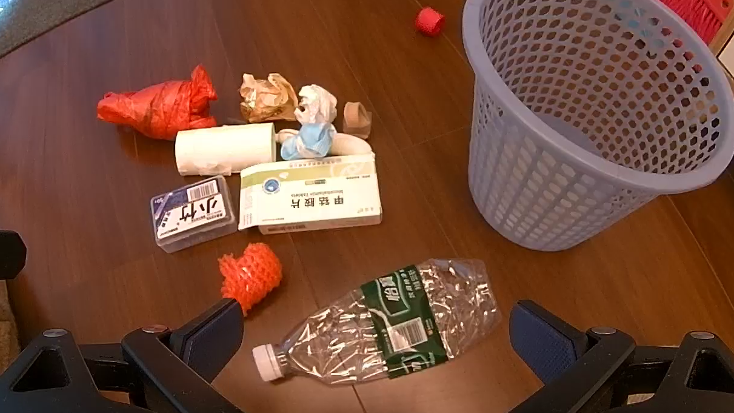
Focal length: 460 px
[request] In a horizontally flipped, selfie-style version of this photo, is the red bag @ 159,107 on the right or left?
[reply] right
[request] To move the paper roll away from the middle of the image, do I slide it right or left?
[reply] left
